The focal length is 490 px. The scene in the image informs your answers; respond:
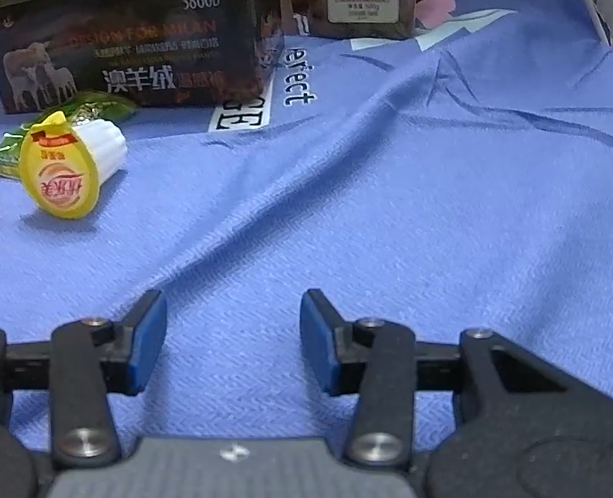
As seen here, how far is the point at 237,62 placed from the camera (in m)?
0.275

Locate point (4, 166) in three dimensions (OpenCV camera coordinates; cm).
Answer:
(-17.1, -4.4, 24.1)

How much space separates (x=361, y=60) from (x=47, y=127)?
0.219 meters

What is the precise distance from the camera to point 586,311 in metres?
0.164

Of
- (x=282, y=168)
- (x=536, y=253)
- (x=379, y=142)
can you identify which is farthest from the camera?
(x=379, y=142)

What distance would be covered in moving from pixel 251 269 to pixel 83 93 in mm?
198

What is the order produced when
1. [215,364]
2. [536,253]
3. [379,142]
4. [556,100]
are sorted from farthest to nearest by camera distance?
[556,100]
[379,142]
[536,253]
[215,364]

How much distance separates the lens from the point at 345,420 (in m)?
0.142

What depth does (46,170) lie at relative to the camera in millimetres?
202

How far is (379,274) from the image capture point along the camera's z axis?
0.183 meters

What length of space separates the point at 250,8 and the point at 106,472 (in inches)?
10.35

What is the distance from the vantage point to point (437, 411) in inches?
5.15

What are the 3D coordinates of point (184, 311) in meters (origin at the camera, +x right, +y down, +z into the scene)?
(-0.042, 0.022, 0.170)

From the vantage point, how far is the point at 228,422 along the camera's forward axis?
0.466 feet

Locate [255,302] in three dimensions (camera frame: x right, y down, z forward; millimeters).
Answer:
(-18, 19, 175)

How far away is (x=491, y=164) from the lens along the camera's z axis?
0.231 metres

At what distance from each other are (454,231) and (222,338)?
0.102 metres

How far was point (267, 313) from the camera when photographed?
17.1 centimetres

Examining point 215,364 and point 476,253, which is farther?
point 476,253

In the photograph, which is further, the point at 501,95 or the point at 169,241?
the point at 501,95

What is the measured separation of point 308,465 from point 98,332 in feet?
0.188

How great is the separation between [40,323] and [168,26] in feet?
0.615

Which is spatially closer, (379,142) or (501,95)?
(379,142)
